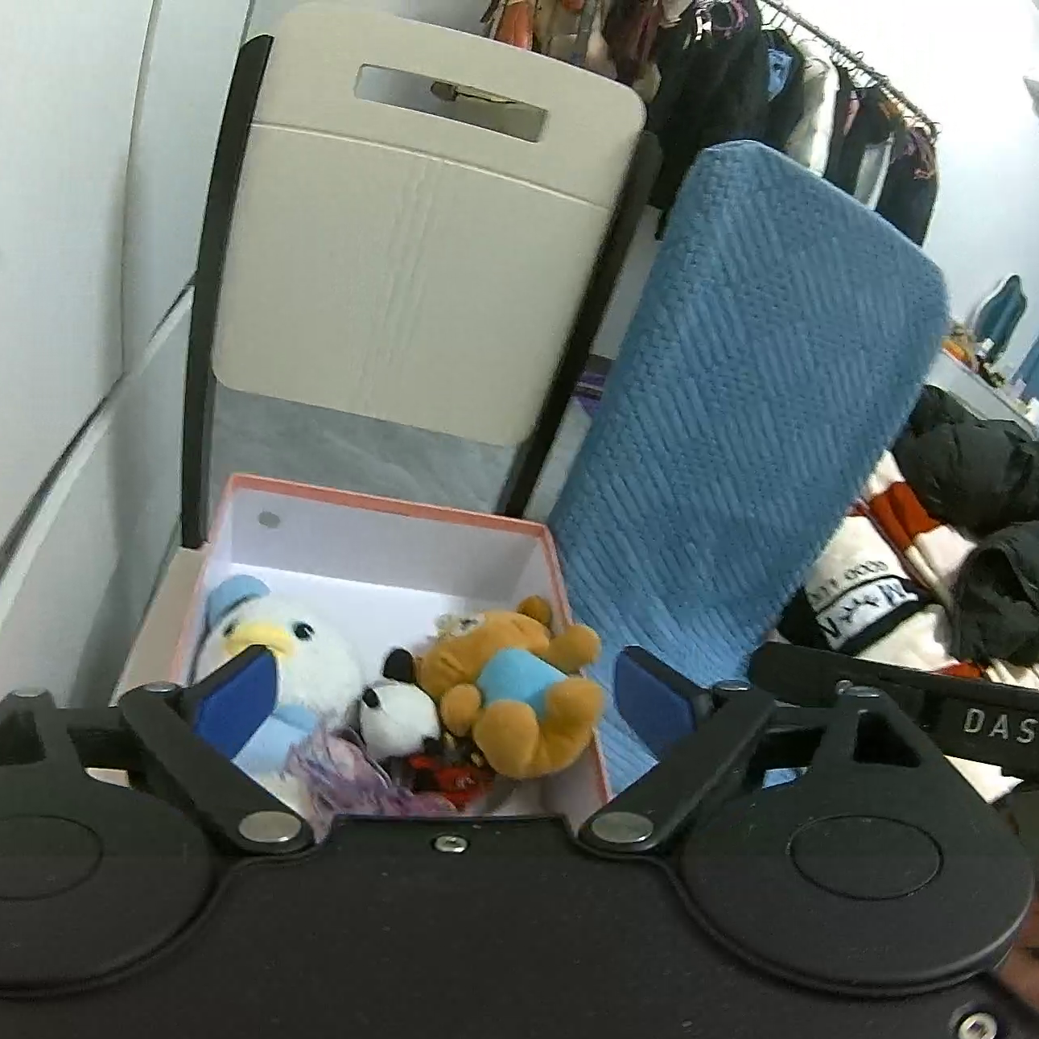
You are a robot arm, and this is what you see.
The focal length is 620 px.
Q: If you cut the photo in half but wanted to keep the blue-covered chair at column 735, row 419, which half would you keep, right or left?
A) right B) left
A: A
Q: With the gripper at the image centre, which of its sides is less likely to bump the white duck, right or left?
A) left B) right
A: B
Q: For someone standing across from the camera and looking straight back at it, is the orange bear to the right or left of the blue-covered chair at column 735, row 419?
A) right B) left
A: A
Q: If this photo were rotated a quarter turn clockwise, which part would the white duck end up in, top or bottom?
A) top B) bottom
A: A
